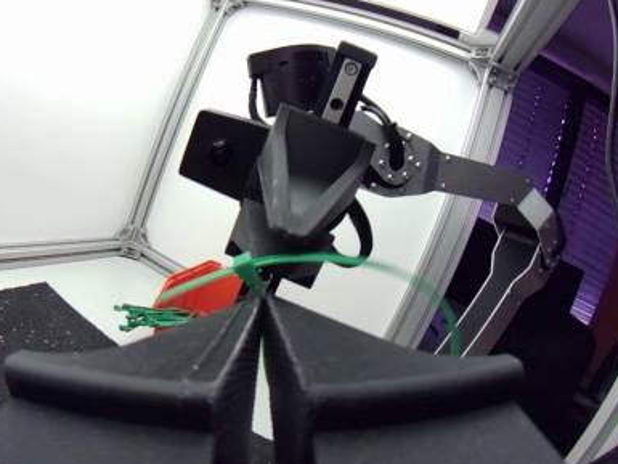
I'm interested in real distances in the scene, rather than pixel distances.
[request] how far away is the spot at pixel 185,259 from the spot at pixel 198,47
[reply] 22.4 inches.
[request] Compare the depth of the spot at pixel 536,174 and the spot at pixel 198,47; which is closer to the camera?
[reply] The spot at pixel 198,47.
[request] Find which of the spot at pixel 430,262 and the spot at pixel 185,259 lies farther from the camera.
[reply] The spot at pixel 185,259.
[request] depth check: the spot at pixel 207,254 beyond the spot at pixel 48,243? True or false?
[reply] True.
